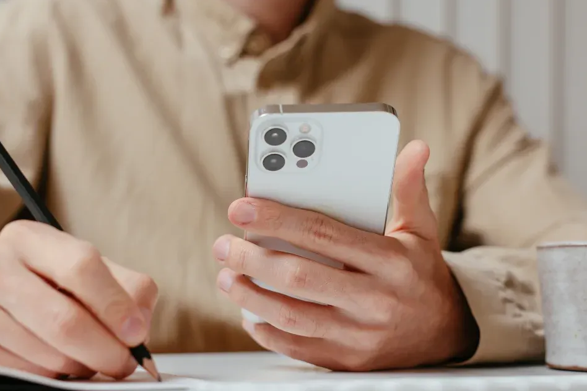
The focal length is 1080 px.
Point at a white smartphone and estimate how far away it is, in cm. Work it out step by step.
Position in the image: (323, 166)
Edge pixels: (246, 233), (398, 119)
Apparent size = sqrt((398 - 246)^2 + (233 - 119)^2) = 190 px
True size: about 9.2 cm
Distance from the camera = focal length * true size / apparent size = 1080 * 9.2 / 190 = 52.3 cm
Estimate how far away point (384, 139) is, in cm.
52.2
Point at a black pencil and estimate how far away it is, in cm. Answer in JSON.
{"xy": [35, 205], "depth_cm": 57.1}
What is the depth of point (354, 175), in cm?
53.1
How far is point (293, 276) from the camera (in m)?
0.56
